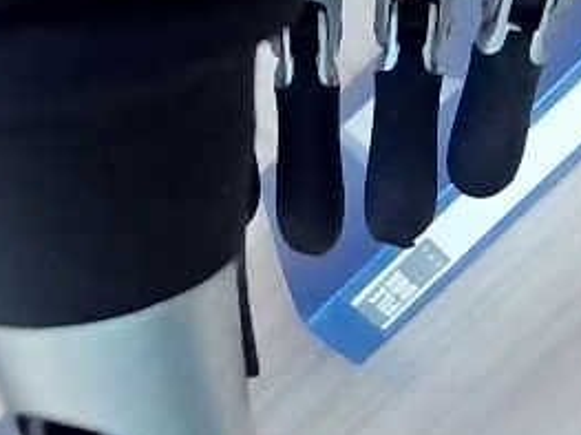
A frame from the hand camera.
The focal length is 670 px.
Which sits in front relative to the camera, point (489, 186) or point (480, 374)? -> point (489, 186)
How far does the camera sit from point (522, 411) in cm? Just the number. -> 20.5
Find the depth of point (124, 23). Measure in cm. Just the number. -> 4.5
How far away does point (321, 387) sit from the point where this was shot in cm? Just the number. -> 29.8
Quick one: point (305, 175) or point (336, 338), which is farther out from the camera? -> point (336, 338)
